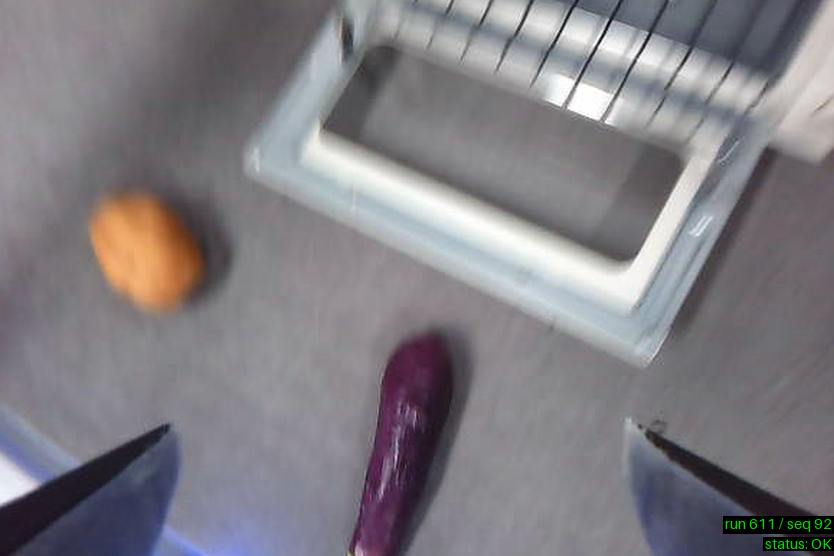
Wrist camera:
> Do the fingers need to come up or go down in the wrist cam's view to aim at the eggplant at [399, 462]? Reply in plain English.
Nudge it down.
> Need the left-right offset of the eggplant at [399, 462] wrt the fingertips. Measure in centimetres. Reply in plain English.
About 0.6 centimeters to the left.
